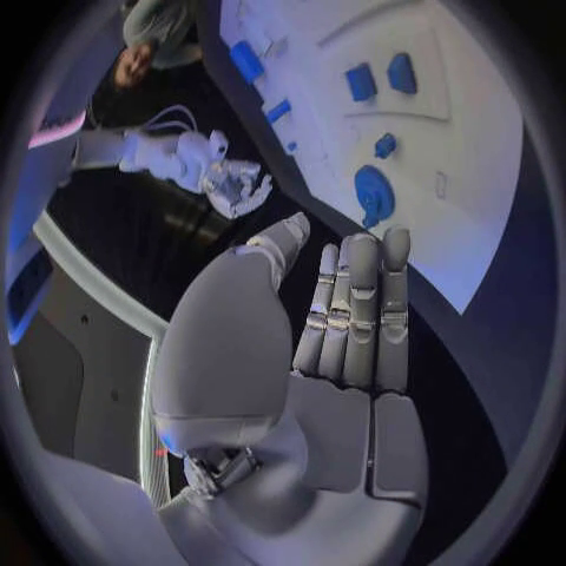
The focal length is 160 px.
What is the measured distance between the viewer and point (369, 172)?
0.16m

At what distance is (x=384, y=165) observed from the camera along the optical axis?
0.463ft

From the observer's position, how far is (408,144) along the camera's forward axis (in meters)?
0.10

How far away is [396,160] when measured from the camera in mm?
121

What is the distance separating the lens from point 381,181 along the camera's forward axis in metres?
0.15

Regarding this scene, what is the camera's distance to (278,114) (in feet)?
0.63

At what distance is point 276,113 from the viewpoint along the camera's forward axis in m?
0.19

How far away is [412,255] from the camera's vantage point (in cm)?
18.3
